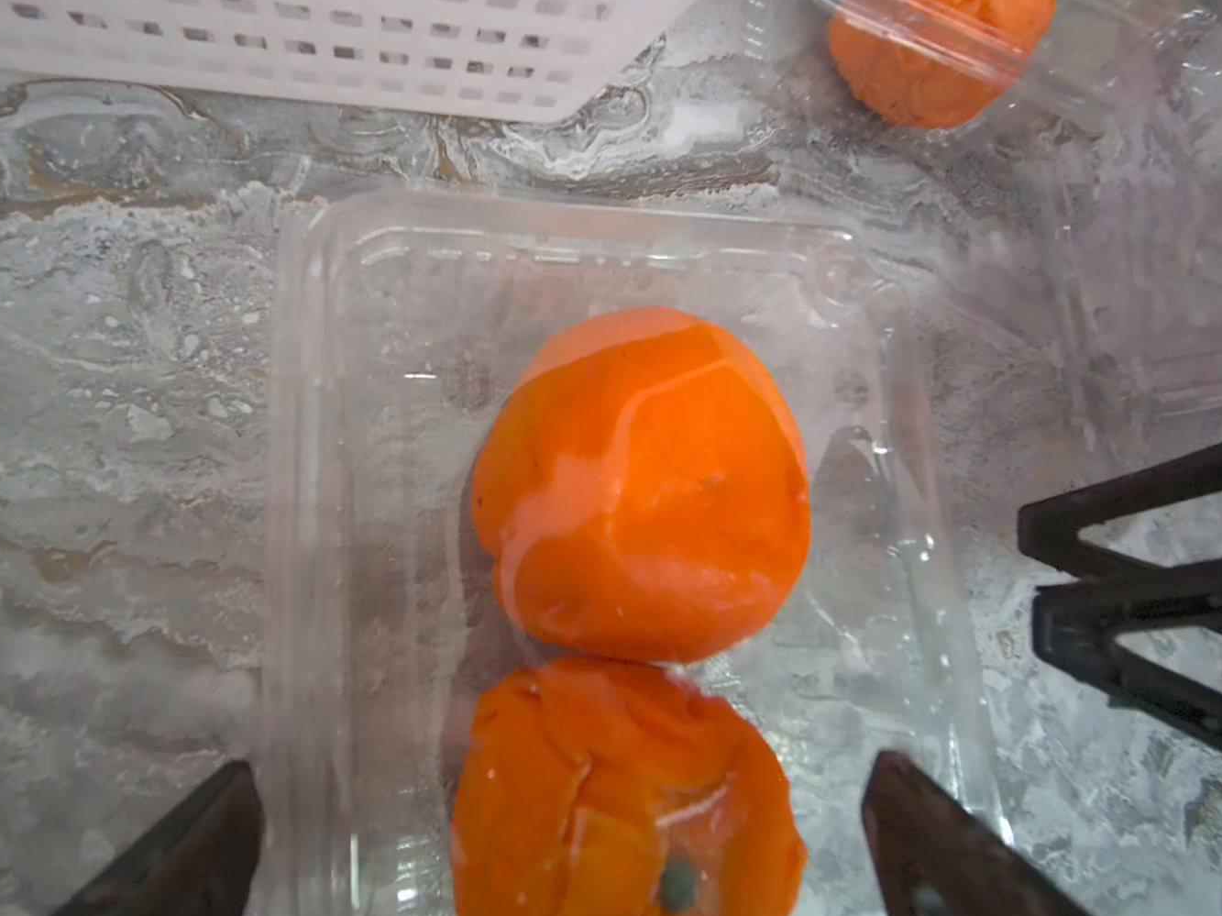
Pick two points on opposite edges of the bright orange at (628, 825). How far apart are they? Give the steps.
Physical span ~ 6.3 cm
Edge pixels: (453, 825), (795, 825)
Span in pixels = 795 - 453 = 342 px
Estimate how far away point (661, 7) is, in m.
0.137
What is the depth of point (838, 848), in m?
0.179
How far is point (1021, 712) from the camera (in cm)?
20.6
